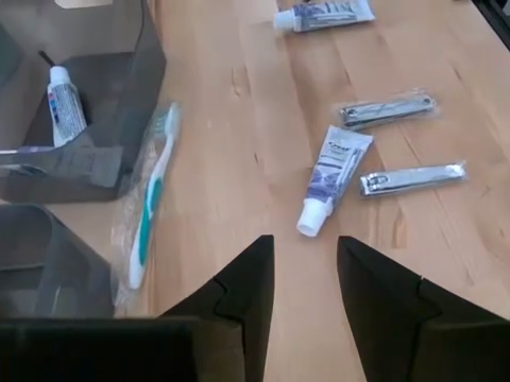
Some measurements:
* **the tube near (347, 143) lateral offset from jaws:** Right 2 inches
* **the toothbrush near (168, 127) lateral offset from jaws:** Left 4 inches
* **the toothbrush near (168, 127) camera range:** 12 inches
